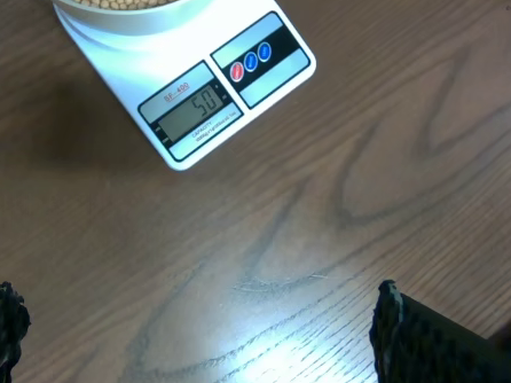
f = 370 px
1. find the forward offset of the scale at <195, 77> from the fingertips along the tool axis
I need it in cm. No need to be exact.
23
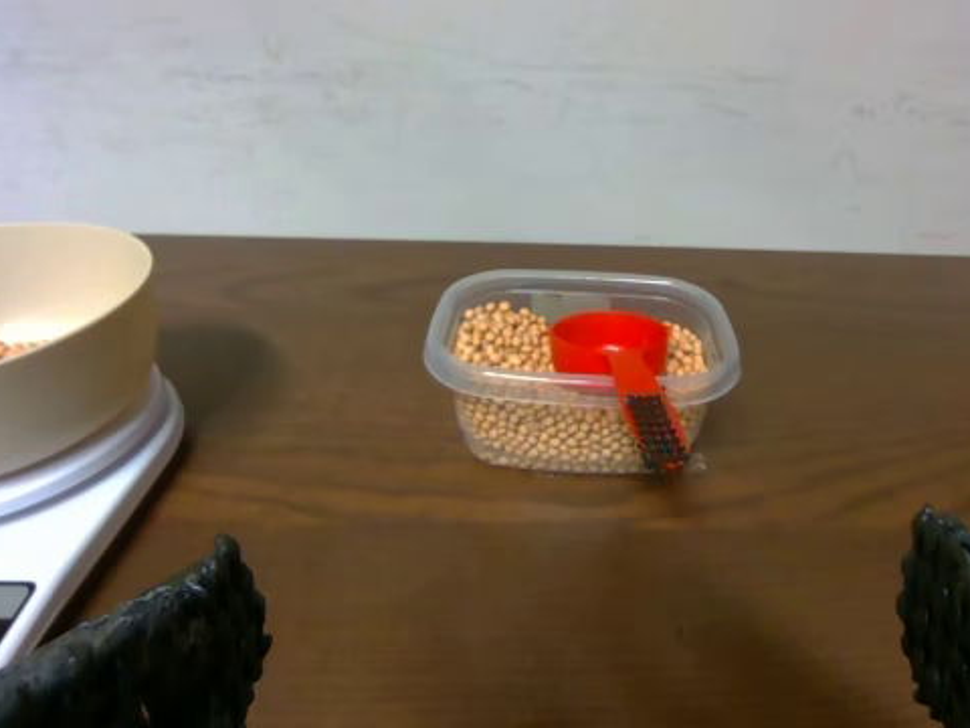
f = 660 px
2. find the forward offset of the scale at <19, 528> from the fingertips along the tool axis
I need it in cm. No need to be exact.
15
